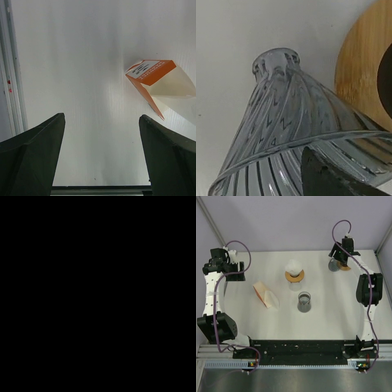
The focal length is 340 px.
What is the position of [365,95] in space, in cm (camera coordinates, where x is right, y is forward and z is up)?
(4.3, 22.0, 0.1)

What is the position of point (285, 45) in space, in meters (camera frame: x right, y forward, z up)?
(-0.006, 0.241, 0.036)

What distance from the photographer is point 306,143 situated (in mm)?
147

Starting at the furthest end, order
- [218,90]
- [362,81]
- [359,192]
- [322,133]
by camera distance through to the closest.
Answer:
[218,90] > [362,81] > [322,133] > [359,192]

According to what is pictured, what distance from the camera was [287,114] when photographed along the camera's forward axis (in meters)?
0.165

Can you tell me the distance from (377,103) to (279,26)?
0.084m

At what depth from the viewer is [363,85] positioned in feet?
0.724

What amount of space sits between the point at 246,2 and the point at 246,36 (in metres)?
0.025

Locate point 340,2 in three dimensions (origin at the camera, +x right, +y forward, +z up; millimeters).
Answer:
(29, 233, 62)

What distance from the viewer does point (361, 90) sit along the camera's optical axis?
0.724ft

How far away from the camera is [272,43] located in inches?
9.56

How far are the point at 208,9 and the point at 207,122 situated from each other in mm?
85

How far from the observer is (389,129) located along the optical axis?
8.49 inches

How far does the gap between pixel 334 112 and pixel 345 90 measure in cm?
5.9

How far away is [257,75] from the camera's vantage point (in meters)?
0.222

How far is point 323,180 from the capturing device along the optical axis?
118mm

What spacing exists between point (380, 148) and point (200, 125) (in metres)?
0.130

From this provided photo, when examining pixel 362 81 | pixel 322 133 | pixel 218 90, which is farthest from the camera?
pixel 218 90

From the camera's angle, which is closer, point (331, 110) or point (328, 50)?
point (331, 110)

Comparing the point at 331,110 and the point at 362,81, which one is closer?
the point at 331,110

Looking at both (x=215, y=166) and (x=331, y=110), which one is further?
(x=215, y=166)

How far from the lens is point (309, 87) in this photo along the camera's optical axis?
186mm
